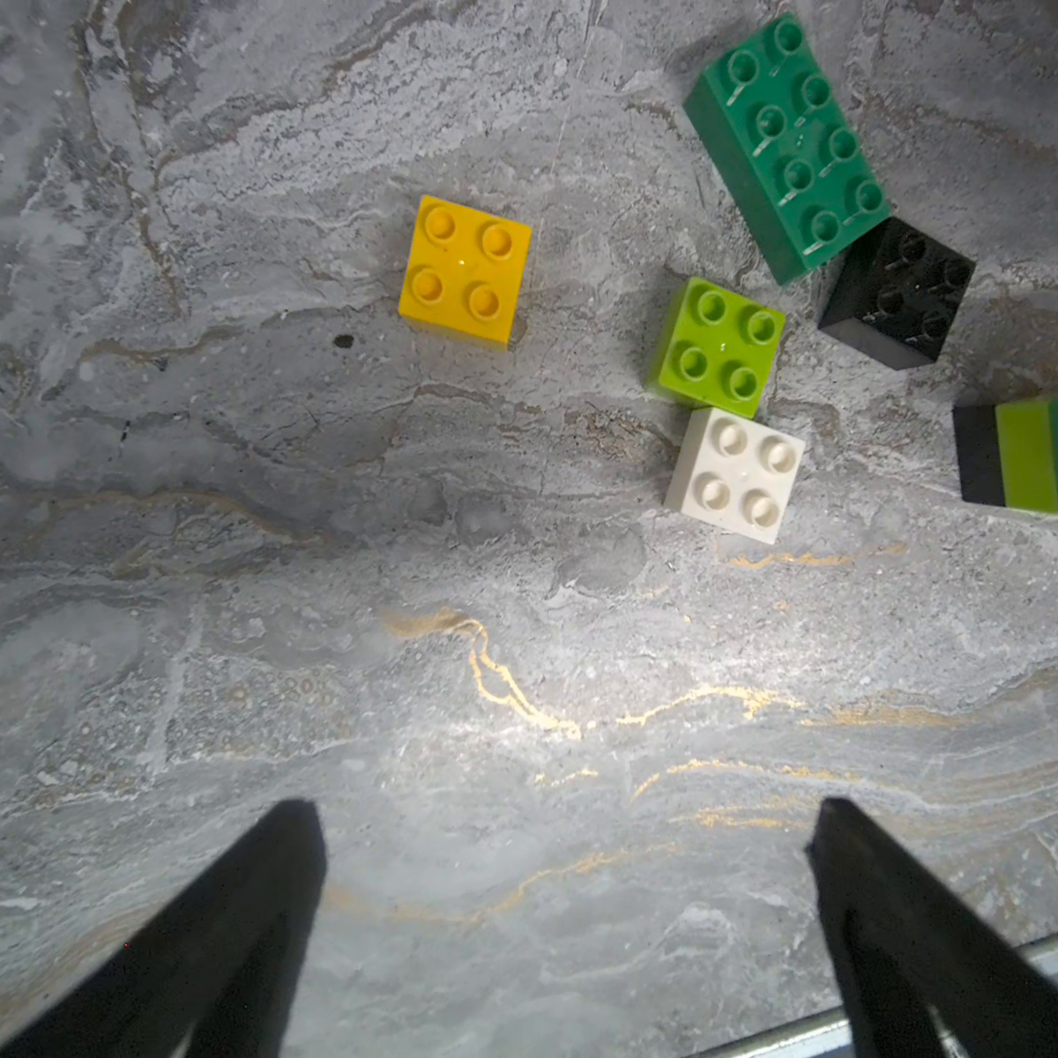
Input: Would a block dropped immediately to the image-left of the long green brick at (777, 134) crowd the space between the long green brick at (777, 134) and the yellow brick at (465, 270)?
Options: yes | no
Output: yes
Input: If the long green brick at (777, 134) and the yellow brick at (465, 270) traded places, would the yellow brick at (465, 270) then be on the left or right of the long green brick at (777, 134) in the photo?
Options: left | right
Output: right
